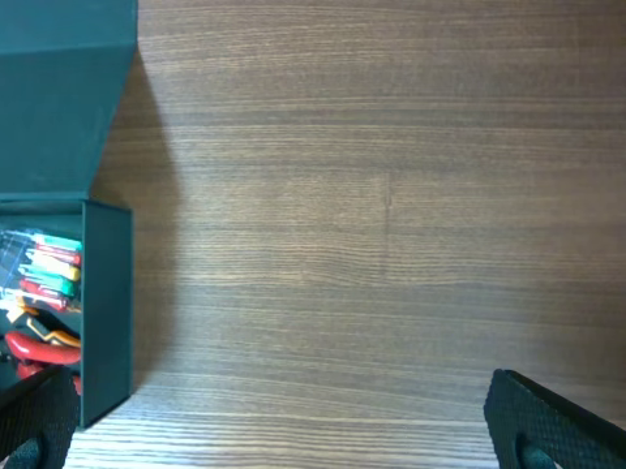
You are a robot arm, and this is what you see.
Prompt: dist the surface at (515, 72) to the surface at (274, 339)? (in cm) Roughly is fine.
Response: Around 33 centimetres.

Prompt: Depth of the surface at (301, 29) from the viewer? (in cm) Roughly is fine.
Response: Around 40 centimetres.

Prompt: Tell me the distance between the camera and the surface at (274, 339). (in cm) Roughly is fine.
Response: Around 39 centimetres.

